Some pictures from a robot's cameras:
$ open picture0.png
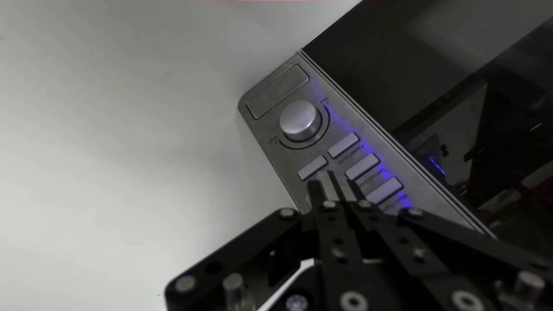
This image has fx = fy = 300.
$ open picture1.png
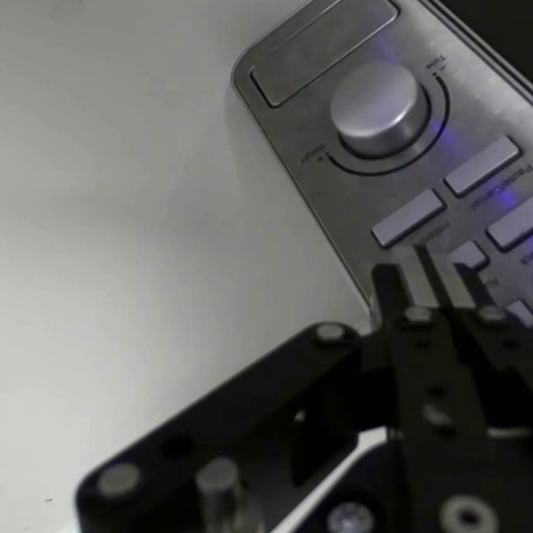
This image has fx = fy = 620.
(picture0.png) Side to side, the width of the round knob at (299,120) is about 3.1 centimetres.
